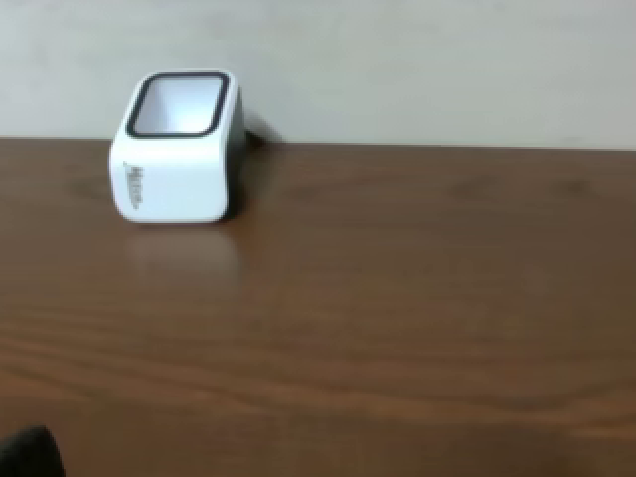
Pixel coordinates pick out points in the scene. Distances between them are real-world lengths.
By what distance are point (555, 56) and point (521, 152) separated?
0.295 ft

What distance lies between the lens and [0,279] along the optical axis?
1.520ft

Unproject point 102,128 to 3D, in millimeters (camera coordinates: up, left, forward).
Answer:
(111, 215, 668)

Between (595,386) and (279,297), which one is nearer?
(595,386)

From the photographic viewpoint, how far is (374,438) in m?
0.315

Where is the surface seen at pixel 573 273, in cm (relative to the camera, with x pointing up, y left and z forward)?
(-2.3, -17.1, 41.7)

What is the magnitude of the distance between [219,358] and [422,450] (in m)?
0.129

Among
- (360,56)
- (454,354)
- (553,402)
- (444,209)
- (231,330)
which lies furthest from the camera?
(360,56)

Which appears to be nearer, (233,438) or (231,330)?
(233,438)

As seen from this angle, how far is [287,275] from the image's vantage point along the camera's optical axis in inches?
17.32

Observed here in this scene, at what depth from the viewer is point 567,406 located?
319 millimetres

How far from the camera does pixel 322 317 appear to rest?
0.399 m

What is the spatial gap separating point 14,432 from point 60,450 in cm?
3.1

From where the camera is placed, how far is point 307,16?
569 mm

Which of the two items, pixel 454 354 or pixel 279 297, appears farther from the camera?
pixel 279 297

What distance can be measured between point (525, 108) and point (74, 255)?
39.6 cm

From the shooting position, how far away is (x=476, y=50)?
21.76 inches

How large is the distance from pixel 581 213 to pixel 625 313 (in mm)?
123

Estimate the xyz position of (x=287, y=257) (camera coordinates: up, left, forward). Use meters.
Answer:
(-0.013, 0.020, 0.460)

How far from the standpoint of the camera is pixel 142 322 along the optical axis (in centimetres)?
40.9

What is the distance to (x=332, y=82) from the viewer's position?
59.4 centimetres

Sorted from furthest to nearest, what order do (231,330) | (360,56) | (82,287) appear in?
(360,56)
(82,287)
(231,330)

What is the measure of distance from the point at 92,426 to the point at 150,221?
0.657ft
